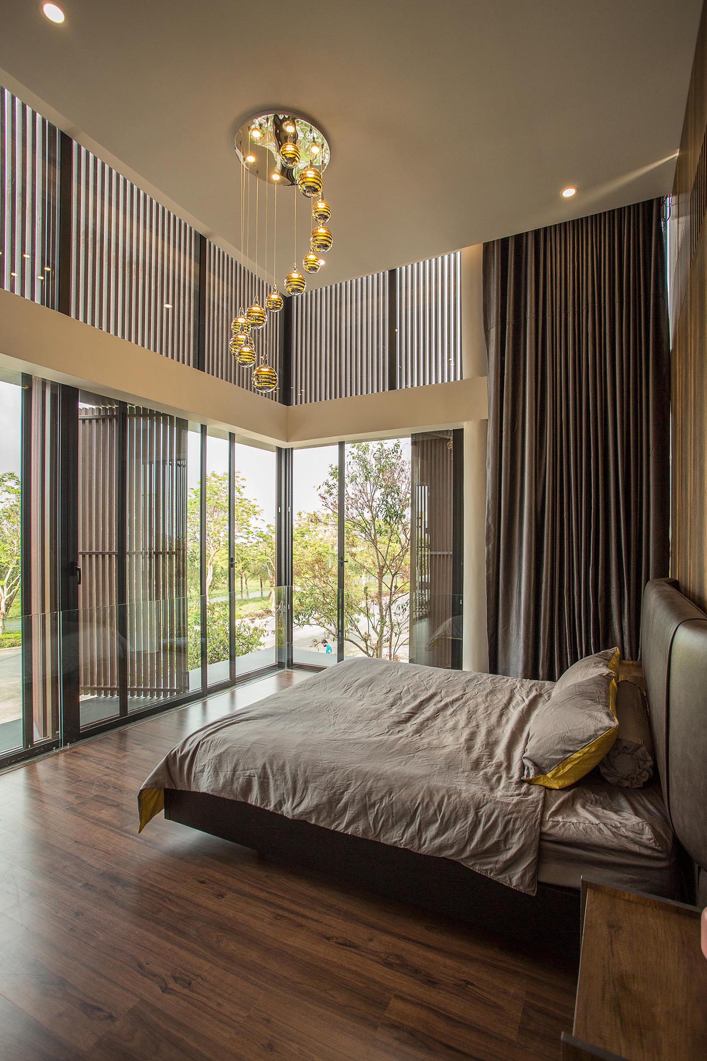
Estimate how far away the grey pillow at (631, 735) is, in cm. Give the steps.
Edge pixels: (636, 685), (614, 784)
True span ≈ 34.6 cm
Apparent span = √((636 − 614)² + (784 − 685)²) = 101 px
Focal length ≈ 520 px
Distance from the camera = focal length × true span ÷ apparent span = 520 × 34.6 ÷ 101 = 178.1 cm
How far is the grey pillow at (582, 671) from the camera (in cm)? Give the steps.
Edge pixels: (555, 684), (618, 667)
True span ≈ 30.9 cm
Apparent span = √((618 − 555)² + (684 − 667)²) = 65 px
Distance from the camera = focal length × true span ÷ apparent span = 520 × 30.9 ÷ 65 = 247.2 cm
